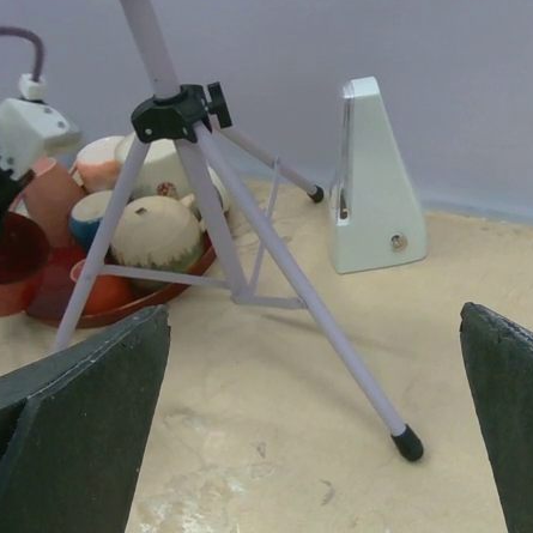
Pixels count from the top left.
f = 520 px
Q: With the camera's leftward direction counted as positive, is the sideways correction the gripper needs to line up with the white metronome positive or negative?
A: negative
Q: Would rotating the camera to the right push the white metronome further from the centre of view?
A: no
